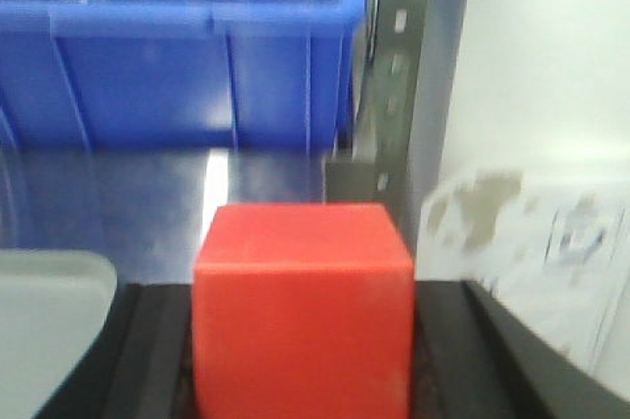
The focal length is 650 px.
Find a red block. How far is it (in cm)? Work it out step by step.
Location: (304, 296)
Edges: (193, 333), (412, 333)
Size in pixels = 412 − 193 = 219 px
True size ≈ 3.3 cm
Distance from the camera = focal length × true size / size in pixels = 650 × 3.3 / 219 = 9.8 cm
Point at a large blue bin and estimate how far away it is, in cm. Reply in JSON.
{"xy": [222, 47], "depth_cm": 50.2}
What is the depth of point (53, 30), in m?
0.49
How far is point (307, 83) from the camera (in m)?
0.52
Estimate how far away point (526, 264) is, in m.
0.86
